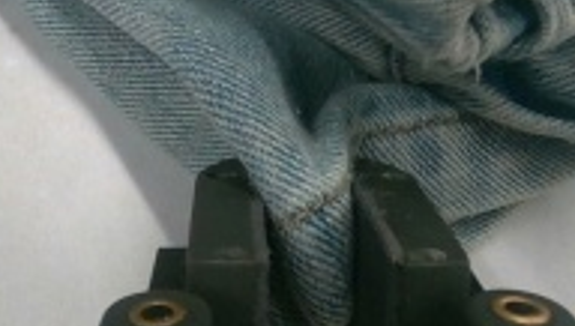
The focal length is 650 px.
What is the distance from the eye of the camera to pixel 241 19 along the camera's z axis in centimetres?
8.9

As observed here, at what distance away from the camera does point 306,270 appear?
79mm

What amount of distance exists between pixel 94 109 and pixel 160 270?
0.157 ft

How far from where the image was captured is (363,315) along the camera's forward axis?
76mm

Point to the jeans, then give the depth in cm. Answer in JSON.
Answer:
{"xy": [309, 243], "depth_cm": 7.8}

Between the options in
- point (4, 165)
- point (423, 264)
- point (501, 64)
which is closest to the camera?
point (423, 264)

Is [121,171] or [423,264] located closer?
[423,264]

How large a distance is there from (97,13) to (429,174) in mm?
55

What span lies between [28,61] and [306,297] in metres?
0.073

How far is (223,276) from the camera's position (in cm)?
6.5

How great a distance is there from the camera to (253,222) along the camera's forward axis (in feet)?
0.241

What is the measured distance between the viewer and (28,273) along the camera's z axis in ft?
0.335

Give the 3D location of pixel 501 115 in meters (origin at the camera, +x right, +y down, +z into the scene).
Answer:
(0.029, -0.006, 0.091)

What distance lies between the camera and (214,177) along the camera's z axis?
0.278ft

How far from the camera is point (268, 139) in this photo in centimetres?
8.0

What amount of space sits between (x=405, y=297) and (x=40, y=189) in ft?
0.230

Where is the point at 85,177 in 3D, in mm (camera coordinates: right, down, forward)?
(-35, 3, 111)
